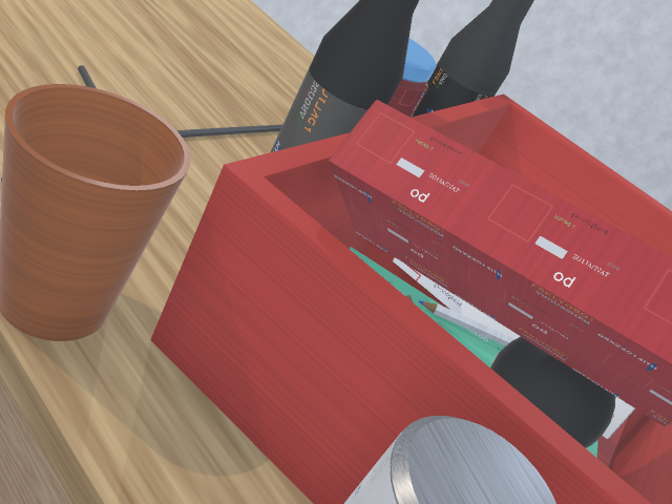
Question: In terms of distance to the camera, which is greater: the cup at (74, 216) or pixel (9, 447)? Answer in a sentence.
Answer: Of the cup at (74, 216) and pixel (9, 447), the more distant from the viewpoint is pixel (9, 447).

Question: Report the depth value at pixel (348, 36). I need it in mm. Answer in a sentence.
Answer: Pixel (348, 36) sits 429mm from the camera.

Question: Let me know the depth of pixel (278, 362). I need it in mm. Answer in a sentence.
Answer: From where the picture was taken, pixel (278, 362) is about 322mm away.

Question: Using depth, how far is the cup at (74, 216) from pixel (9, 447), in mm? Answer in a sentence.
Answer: Between the cup at (74, 216) and pixel (9, 447), the distance is 974mm.

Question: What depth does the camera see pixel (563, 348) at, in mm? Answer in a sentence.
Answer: From the lens, pixel (563, 348) is about 320mm away.

